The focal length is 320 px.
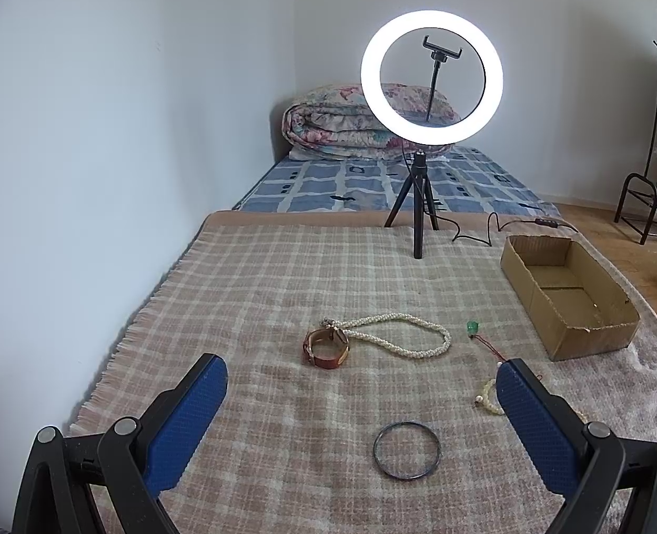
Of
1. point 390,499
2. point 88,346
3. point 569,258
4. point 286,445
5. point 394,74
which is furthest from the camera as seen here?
point 394,74

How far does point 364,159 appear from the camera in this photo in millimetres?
1318

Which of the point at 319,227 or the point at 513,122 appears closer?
the point at 319,227

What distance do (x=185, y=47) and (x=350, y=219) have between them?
0.567 m

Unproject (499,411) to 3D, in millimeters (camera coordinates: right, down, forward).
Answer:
(192, 167, 308)

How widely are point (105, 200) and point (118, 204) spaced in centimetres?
3.1

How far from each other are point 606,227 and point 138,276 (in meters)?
2.283

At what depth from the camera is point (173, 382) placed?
0.370m

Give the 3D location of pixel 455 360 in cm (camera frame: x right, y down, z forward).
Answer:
(16.3, 12.1, 38.4)

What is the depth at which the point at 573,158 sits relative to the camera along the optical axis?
1.585 metres

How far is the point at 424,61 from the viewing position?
1.460 meters

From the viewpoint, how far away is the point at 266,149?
4.025 ft

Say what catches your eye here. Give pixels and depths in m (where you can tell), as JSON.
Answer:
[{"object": "pearl necklace", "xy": [400, 336]}, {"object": "plaid blanket", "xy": [263, 292], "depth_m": 0.527}, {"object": "dark bangle", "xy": [407, 450]}, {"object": "cream bead bracelet", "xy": [489, 398]}, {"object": "red cord", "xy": [473, 326]}, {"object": "brown-strap watch", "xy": [324, 348], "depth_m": 0.424}]

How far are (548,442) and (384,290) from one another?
46.2cm

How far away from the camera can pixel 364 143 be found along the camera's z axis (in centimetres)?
128.6

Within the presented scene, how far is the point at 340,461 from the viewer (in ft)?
0.937

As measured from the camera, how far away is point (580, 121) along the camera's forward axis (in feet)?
4.728

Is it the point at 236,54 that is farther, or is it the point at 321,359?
the point at 236,54
